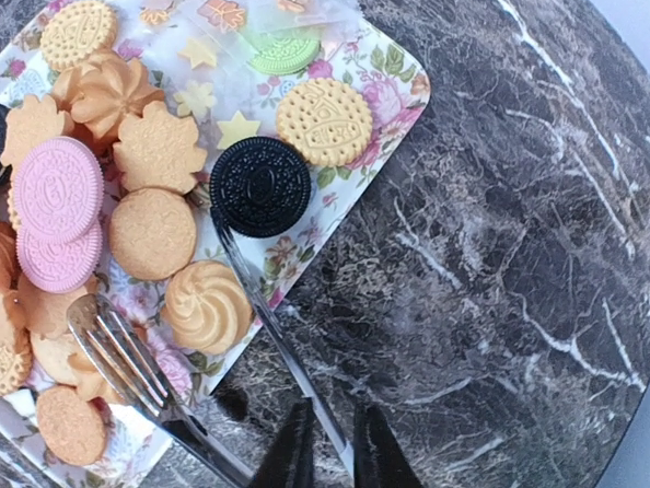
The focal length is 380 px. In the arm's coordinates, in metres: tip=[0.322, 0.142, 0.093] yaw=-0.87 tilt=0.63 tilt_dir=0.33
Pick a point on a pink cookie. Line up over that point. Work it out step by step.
Pink cookie: pixel (57, 185)
Going straight down, the gripper lands at: (291, 357)
Gap right in the image: about -0.103 m
Gap up in the image: about 0.073 m
Image right, in the arm's axes = (cos(yaw), sin(yaw)) = (cos(-0.87), sin(-0.87)) = (0.645, -0.764)
Image up, in the arm's axes = (-sin(yaw), cos(yaw)) = (0.764, 0.645)
Move = gap right * image right + gap up * image up = -0.103 * (0.645, -0.764) + 0.073 * (0.764, 0.645) = (-0.011, 0.126) m
New position = tip + move = (0.322, 0.142) + (-0.011, 0.126) = (0.311, 0.268) m
Distance to move = sqrt((-0.011)^2 + 0.126^2) = 0.126 m
Lined up before the move (within 0.02 m)? 0.126 >= 0.02, so no
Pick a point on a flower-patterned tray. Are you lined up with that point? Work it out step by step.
Flower-patterned tray: pixel (373, 65)
Going straight down, the gripper lands at: (291, 357)
Gap right in the image: about 0.042 m
Gap up in the image: about 0.152 m
Image right, in the arm's axes = (cos(yaw), sin(yaw)) = (cos(-0.87), sin(-0.87)) = (0.645, -0.764)
Image up, in the arm's axes = (-sin(yaw), cos(yaw)) = (0.764, 0.645)
Move = gap right * image right + gap up * image up = 0.042 * (0.645, -0.764) + 0.152 * (0.764, 0.645) = (0.143, 0.066) m
New position = tip + move = (0.322, 0.142) + (0.143, 0.066) = (0.465, 0.208) m
Distance to move = sqrt(0.143^2 + 0.066^2) = 0.157 m
Lined up (within 0.02 m)? 0.157 >= 0.02, so no
